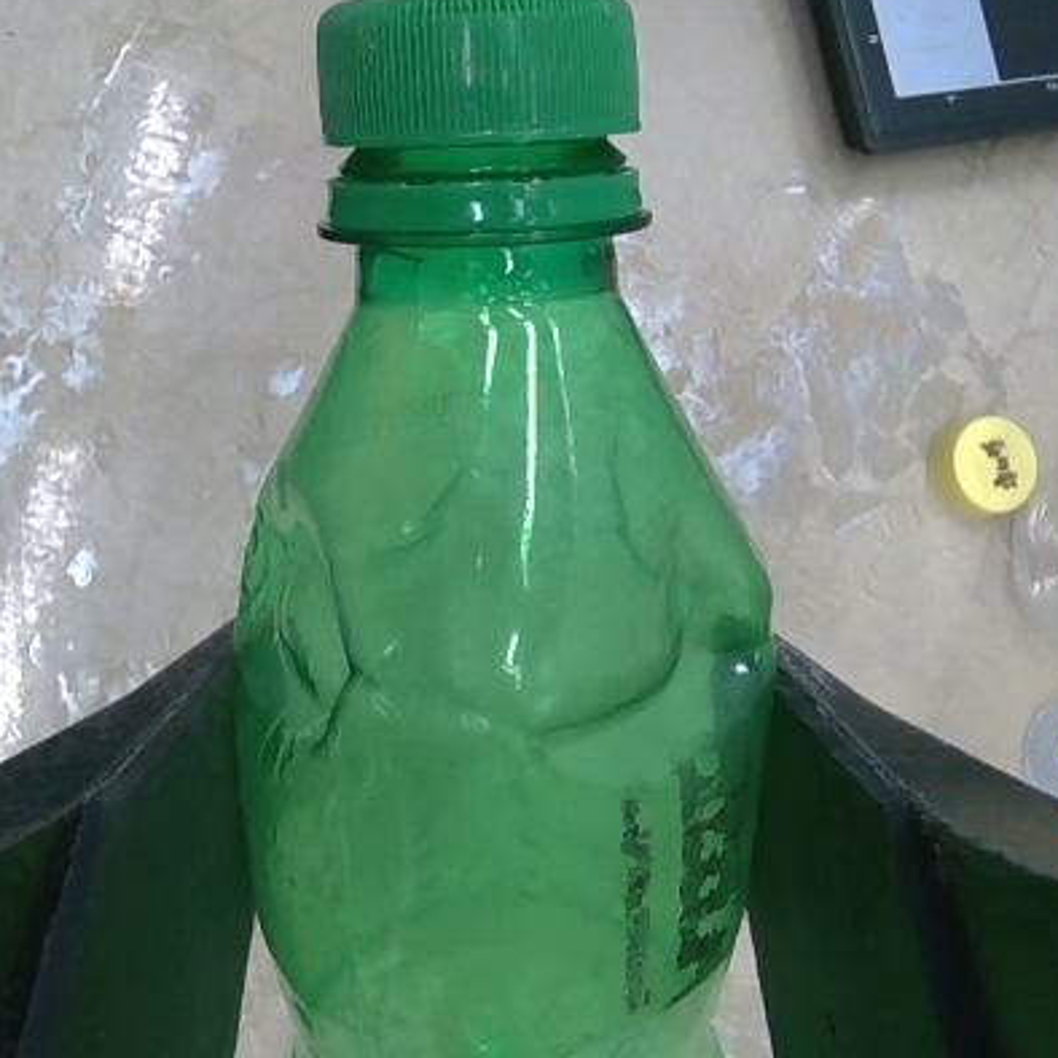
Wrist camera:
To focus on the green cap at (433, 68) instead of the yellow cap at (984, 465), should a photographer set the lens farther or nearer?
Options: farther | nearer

nearer

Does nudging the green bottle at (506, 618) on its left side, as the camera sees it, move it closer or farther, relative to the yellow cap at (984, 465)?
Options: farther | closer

closer

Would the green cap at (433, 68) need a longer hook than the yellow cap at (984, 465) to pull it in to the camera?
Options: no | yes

no

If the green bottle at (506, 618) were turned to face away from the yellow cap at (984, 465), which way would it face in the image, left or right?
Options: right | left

left

